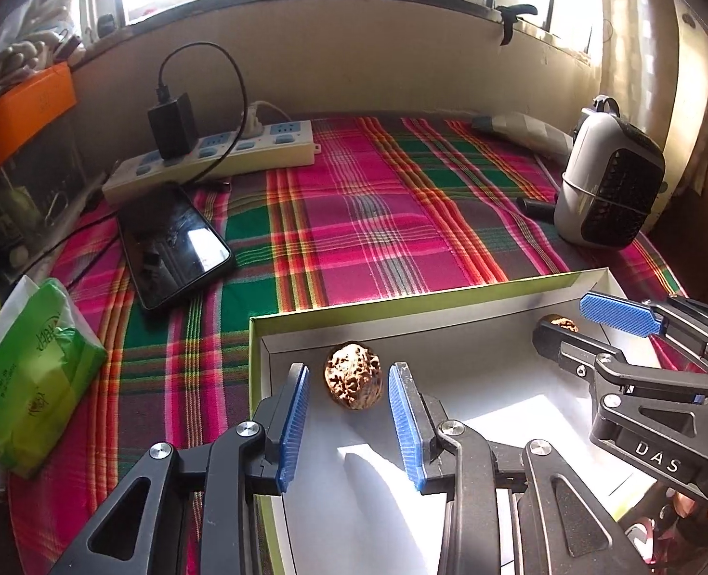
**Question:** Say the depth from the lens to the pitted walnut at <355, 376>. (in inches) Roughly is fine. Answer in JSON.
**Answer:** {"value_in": 5}

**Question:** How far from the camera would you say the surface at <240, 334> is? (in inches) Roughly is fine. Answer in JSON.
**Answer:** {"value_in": 6}

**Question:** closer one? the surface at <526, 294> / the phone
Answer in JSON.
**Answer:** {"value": "surface at <526, 294>"}

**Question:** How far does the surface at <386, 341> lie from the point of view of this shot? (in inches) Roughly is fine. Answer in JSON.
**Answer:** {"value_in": 6}

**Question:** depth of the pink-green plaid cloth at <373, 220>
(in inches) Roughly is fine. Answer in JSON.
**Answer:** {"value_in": 9}

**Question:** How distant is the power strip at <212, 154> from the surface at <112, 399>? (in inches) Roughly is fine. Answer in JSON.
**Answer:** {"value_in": 10}

